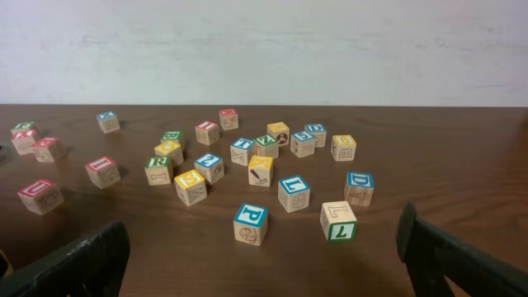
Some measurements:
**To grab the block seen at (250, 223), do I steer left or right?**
Left.

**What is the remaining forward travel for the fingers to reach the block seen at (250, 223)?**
15.0 cm.

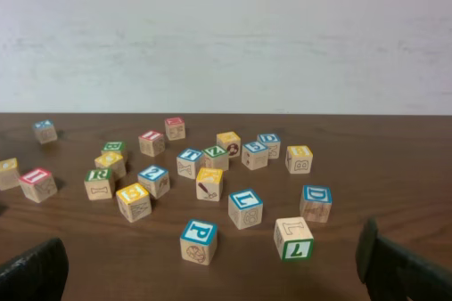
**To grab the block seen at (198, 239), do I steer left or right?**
Left.

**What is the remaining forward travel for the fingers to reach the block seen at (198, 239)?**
15.1 cm.

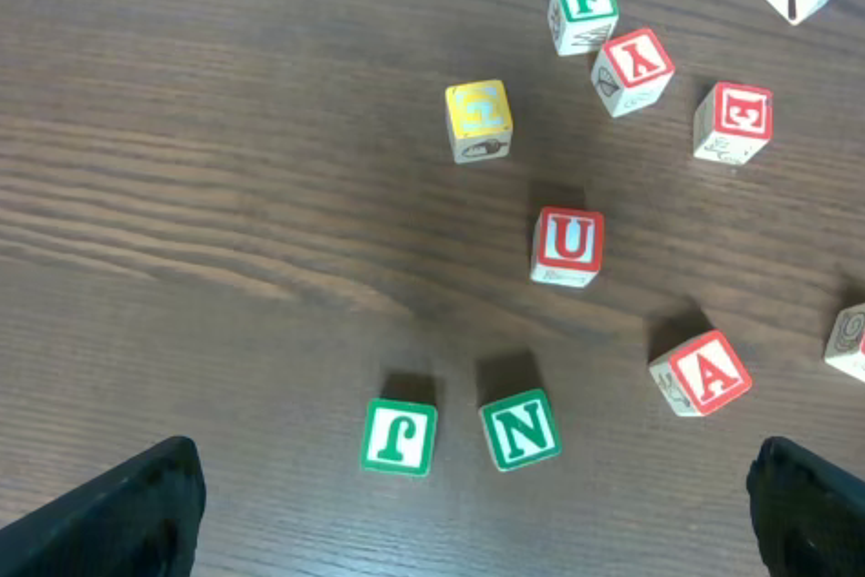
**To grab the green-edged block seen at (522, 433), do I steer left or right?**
Right.

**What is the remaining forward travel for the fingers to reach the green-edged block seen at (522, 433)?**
12.9 cm.

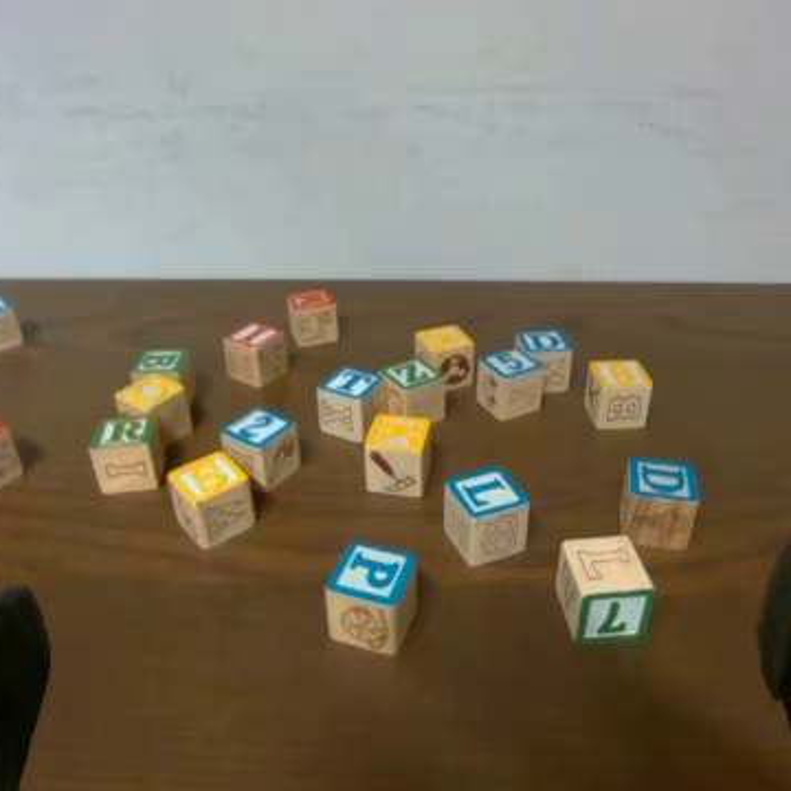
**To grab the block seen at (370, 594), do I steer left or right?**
Left.

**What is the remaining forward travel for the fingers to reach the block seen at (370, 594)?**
15.0 cm.

